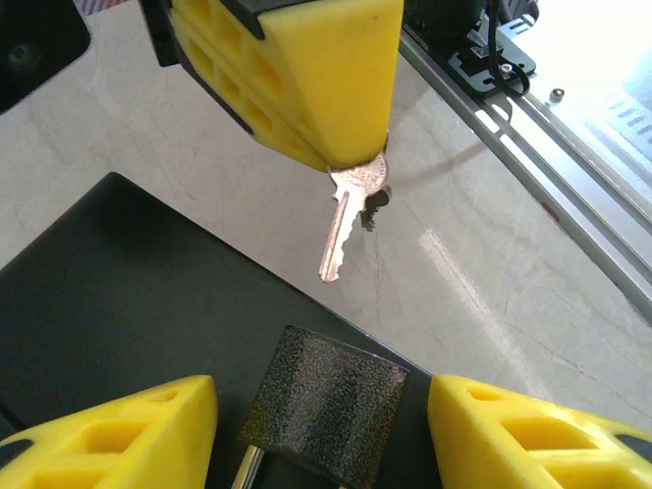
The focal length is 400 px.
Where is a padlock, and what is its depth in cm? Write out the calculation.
Location: (326, 408)
Edges: (252, 403), (383, 446)
Apparent size = sqrt((383 - 252)^2 + (446 - 403)^2) = 138 px
Physical size ≈ 3.0 cm
Distance from the camera = focal length * physical size / apparent size = 400 * 3.0 / 138 = 8.7 cm
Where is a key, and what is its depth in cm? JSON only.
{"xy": [344, 219], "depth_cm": 9.8}
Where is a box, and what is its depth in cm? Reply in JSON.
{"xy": [102, 306], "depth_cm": 11.7}
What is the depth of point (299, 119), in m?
0.10
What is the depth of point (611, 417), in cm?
24.8
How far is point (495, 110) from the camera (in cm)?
36.1
